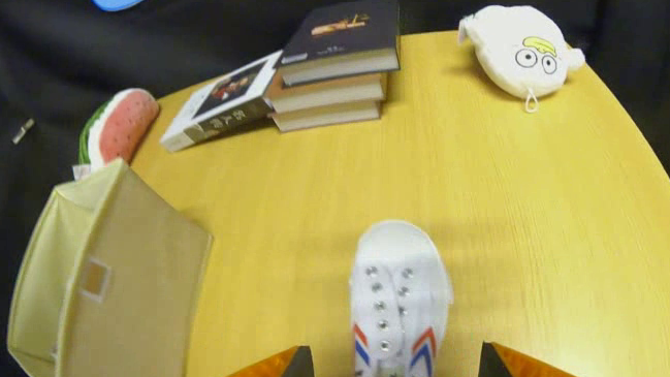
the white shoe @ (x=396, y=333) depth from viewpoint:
22.9 cm.
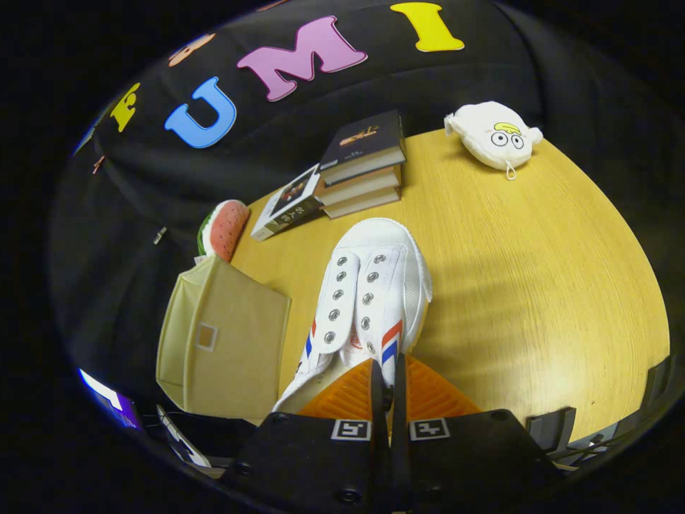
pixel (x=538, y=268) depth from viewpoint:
21.0 cm.
